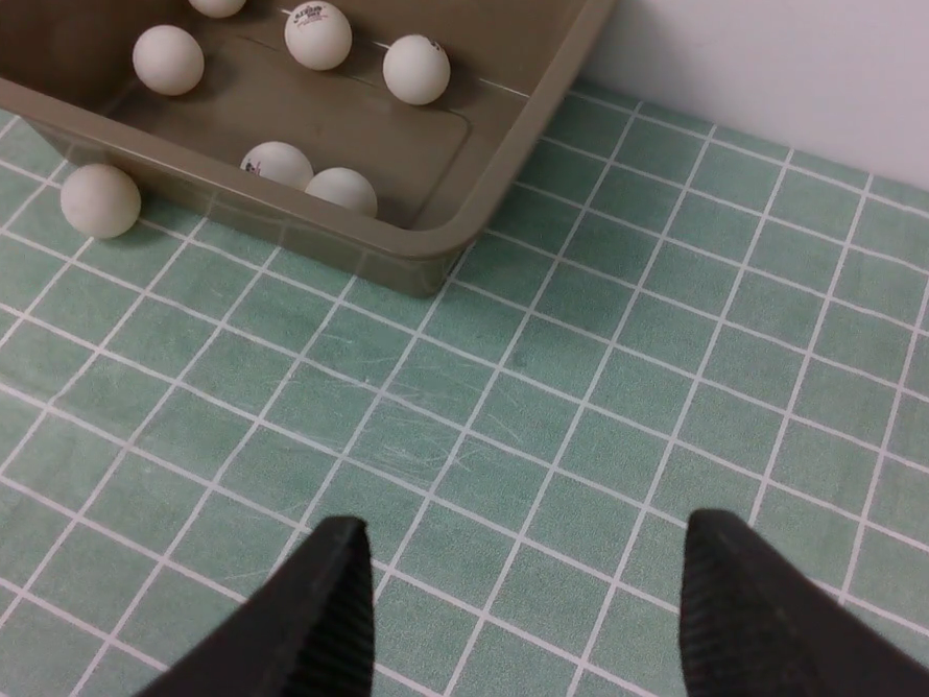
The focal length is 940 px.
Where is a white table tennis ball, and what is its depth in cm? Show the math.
Position in the image: (317, 32)
Opposite edges: (317, 1), (317, 70)
Size in the image = 70 - 1 = 69 px
Physical size ~ 4.1 cm
Distance = focal length * physical size / size in the image = 940 * 4.1 / 69 = 55.9 cm
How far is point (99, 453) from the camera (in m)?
0.470
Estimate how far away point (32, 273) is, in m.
0.526
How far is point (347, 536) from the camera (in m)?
0.108
